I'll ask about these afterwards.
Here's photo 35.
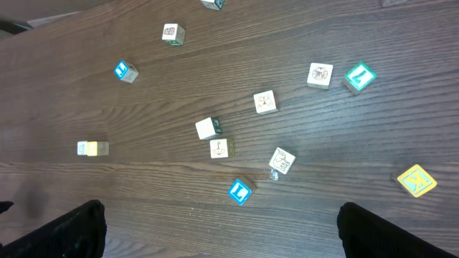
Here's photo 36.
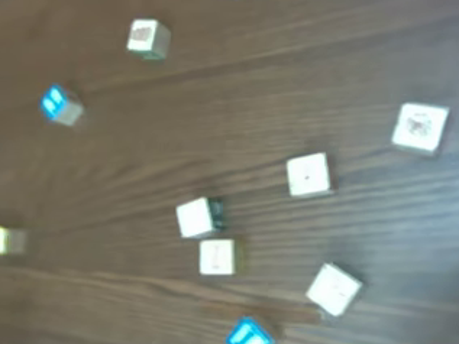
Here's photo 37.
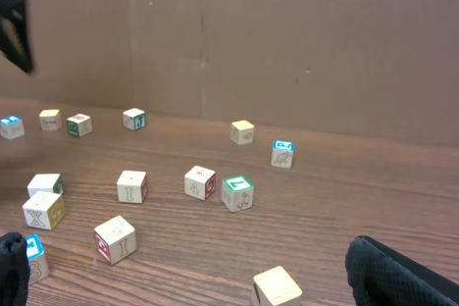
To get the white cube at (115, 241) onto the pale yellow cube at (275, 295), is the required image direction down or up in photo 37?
Down.

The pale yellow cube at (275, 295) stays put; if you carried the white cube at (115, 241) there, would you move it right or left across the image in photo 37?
Right.

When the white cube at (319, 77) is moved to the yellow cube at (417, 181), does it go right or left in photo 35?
Right.

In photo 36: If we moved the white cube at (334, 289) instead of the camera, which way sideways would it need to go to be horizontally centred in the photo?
Left.

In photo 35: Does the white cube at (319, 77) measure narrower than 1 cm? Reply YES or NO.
NO.

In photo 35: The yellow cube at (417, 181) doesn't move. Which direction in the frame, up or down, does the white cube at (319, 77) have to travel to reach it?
Down.

